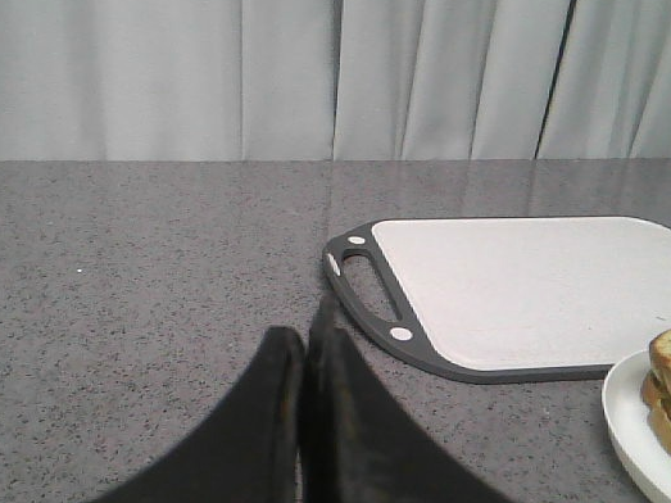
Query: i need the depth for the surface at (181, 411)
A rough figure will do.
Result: Around 367 mm.
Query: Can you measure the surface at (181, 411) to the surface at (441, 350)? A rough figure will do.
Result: Around 174 mm.
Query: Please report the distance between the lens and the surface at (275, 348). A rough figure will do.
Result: Around 111 mm.
